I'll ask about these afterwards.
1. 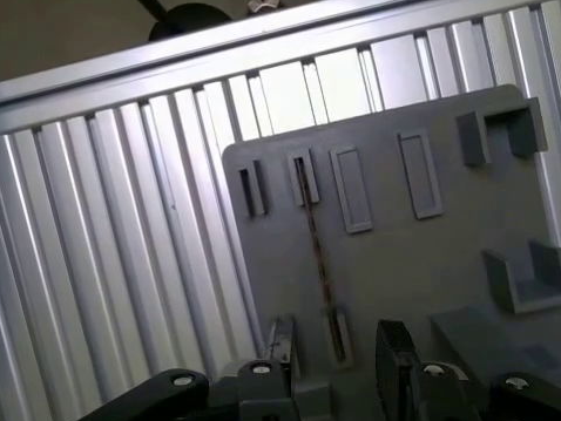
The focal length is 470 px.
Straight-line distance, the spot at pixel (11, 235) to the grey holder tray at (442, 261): 30 centimeters.
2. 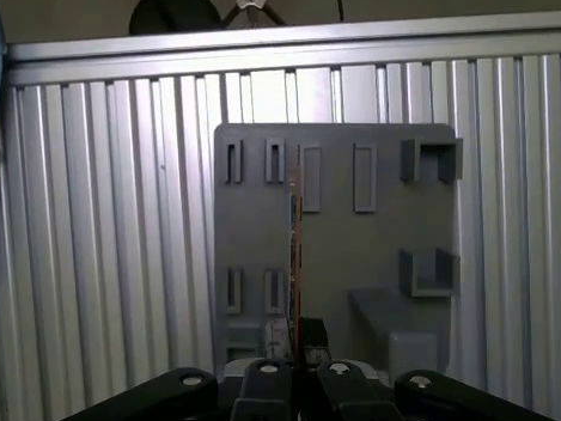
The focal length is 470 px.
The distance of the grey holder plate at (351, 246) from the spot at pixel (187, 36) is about 23 centimeters.
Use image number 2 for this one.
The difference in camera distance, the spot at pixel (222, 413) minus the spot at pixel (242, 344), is -29 centimeters.
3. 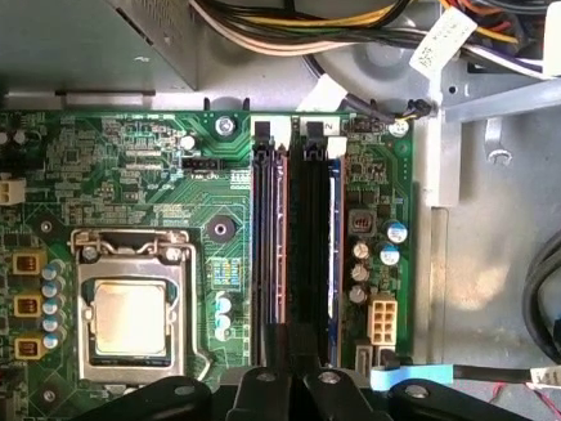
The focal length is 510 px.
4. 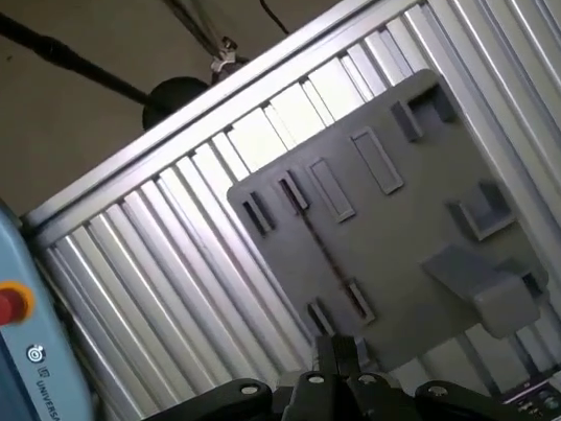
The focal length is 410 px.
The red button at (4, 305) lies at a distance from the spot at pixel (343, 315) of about 28 centimeters.
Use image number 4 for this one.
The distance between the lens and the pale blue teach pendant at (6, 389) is 37 centimeters.
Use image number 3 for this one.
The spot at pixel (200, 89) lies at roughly 22 centimeters from the camera.
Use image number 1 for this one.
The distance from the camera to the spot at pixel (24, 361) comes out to 35 centimeters.
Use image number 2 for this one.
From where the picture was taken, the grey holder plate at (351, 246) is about 41 centimeters away.
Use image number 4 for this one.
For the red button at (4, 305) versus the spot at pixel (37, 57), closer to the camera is the red button at (4, 305).
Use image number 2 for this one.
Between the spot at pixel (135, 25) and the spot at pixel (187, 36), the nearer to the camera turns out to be the spot at pixel (187, 36).
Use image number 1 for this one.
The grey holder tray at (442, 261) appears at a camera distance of 31 centimeters.
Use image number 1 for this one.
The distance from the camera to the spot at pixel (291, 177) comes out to 31 centimeters.
